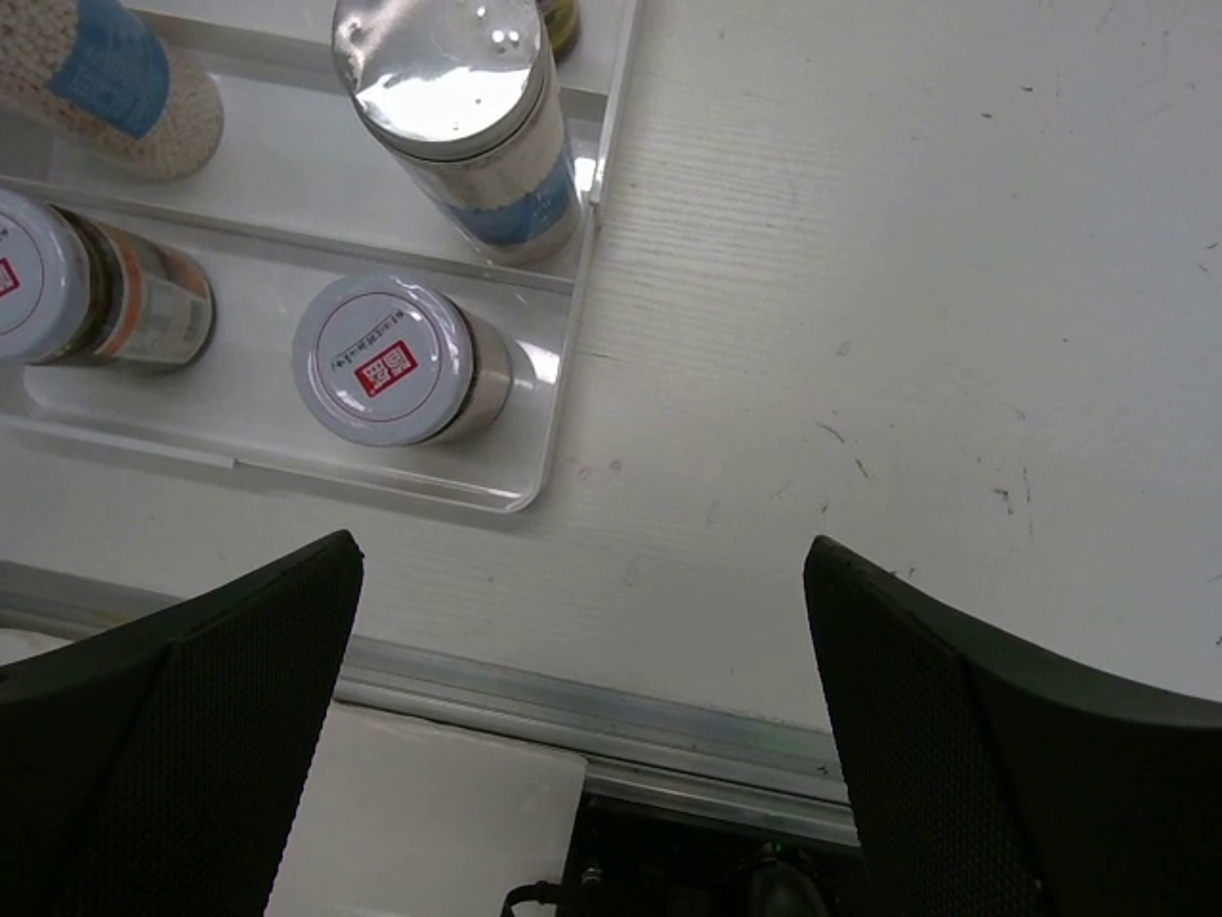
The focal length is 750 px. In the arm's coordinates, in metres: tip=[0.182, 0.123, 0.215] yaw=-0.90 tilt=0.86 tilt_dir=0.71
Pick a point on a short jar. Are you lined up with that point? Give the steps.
Short jar: pixel (396, 367)
Going straight down, the gripper lands at: (622, 491)
Offset right in the image ≈ -0.075 m
Offset up in the image ≈ 0.049 m
Image right, in the arm's axes = (cos(yaw), sin(yaw)) = (cos(-0.90), sin(-0.90)) = (0.622, -0.783)
Image up, in the arm's axes = (-sin(yaw), cos(yaw)) = (0.783, 0.622)
Move = offset right * image right + offset up * image up = -0.075 * (0.622, -0.783) + 0.049 * (0.783, 0.622) = (-0.008, 0.089) m
Target = tip + move = (0.182, 0.123) + (-0.008, 0.089) = (0.174, 0.212) m
Distance to move = sqrt((-0.008)^2 + 0.089^2) = 0.089 m
Lined up (within 0.02 m)? 0.089 >= 0.02, so no
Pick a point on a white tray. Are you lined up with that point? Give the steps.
White tray: pixel (294, 209)
Going straight down, the gripper lands at: (622, 491)
Offset right in the image ≈ -0.155 m
Offset up in the image ≈ 0.133 m
Image right, in the arm's axes = (cos(yaw), sin(yaw)) = (cos(-0.90), sin(-0.90)) = (0.622, -0.783)
Image up, in the arm's axes = (-sin(yaw), cos(yaw)) = (0.783, 0.622)
Move = offset right * image right + offset up * image up = -0.155 * (0.622, -0.783) + 0.133 * (0.783, 0.622) = (0.008, 0.204) m
Target = tip + move = (0.182, 0.123) + (0.008, 0.204) = (0.190, 0.327) m
Distance to move = sqrt(0.008^2 + 0.204^2) = 0.204 m
Lined up (within 0.02 m)? 0.204 >= 0.02, so no
